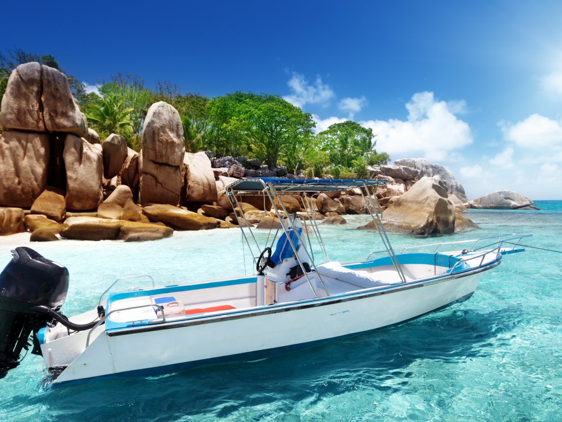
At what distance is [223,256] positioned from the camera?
14.9 m

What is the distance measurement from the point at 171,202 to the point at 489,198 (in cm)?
5836

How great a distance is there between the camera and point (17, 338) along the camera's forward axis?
4.85 m

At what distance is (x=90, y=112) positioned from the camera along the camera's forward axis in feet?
94.3

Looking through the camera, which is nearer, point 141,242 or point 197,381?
point 197,381

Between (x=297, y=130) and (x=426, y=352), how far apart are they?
112 feet

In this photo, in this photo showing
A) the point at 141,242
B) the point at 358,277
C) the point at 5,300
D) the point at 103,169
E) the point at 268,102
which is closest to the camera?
the point at 5,300

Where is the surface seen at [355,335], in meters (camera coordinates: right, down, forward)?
(1.27, 2.05, 6.29)

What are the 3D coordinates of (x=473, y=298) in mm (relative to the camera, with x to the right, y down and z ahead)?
(4739, 2126, 9007)

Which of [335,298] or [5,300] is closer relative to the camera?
[5,300]

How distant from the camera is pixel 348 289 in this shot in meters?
7.23

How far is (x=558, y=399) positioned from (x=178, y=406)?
478 centimetres

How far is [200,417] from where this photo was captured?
4642 mm

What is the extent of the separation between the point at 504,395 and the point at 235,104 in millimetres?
38821

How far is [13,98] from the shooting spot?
813 inches

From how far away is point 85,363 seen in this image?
15.6 feet

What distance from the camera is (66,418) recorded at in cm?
470

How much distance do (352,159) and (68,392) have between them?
1630 inches

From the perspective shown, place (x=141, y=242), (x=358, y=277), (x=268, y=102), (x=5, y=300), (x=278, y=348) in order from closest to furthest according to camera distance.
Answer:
(x=5, y=300) < (x=278, y=348) < (x=358, y=277) < (x=141, y=242) < (x=268, y=102)

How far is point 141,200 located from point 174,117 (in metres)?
5.23

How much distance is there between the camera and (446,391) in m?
4.95

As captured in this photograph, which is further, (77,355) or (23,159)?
(23,159)

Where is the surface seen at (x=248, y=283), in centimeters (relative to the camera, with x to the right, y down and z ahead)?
(-55, 132, 713)
